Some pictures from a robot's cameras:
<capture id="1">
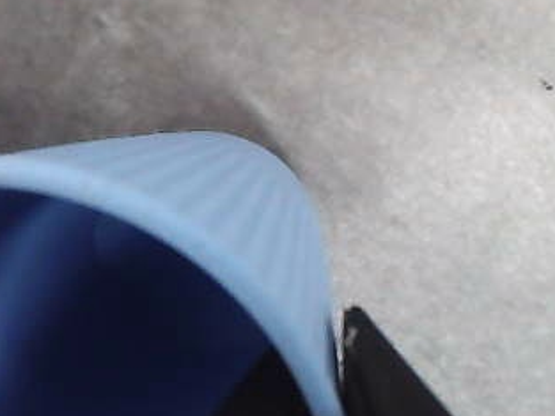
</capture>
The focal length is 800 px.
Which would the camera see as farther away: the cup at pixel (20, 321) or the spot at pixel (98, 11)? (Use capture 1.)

spot at pixel (98, 11)

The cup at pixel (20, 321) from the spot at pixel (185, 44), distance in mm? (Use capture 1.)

89

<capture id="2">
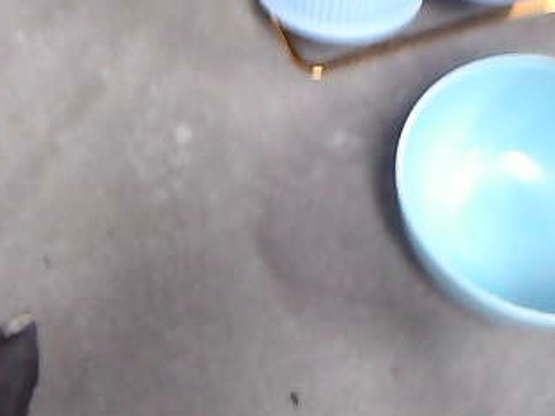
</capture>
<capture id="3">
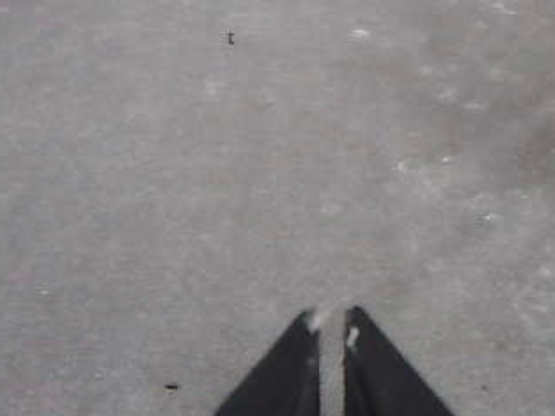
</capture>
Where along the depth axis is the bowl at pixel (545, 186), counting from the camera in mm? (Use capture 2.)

369

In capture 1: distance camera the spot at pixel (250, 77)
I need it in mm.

204

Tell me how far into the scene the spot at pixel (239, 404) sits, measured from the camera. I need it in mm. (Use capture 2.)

340

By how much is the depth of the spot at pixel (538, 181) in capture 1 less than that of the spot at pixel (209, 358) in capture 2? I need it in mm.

147

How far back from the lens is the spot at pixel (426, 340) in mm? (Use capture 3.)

283

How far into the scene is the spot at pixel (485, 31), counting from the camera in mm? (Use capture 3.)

480

